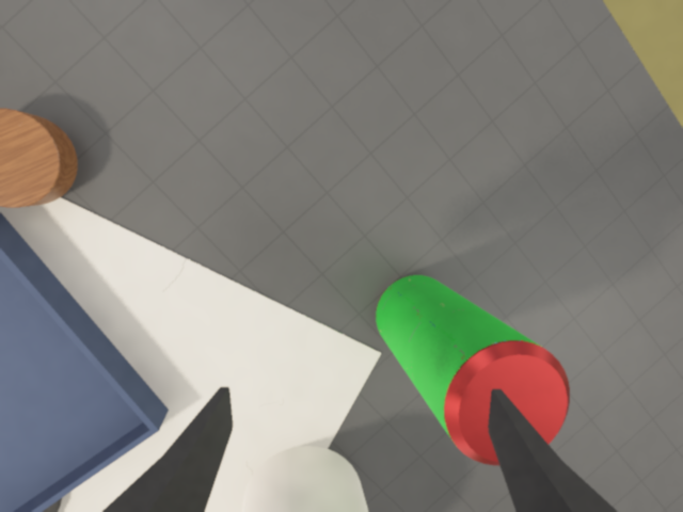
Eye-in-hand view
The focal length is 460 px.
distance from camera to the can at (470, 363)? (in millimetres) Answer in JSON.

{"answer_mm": 177}

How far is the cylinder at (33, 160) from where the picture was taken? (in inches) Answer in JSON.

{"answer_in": 9.5}

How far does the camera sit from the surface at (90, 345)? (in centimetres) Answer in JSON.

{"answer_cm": 26.2}

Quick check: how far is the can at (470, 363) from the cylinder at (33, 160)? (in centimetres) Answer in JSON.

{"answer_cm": 23.7}

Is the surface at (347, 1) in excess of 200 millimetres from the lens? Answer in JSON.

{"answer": true}

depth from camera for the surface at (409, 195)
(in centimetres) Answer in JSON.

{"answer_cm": 29.7}

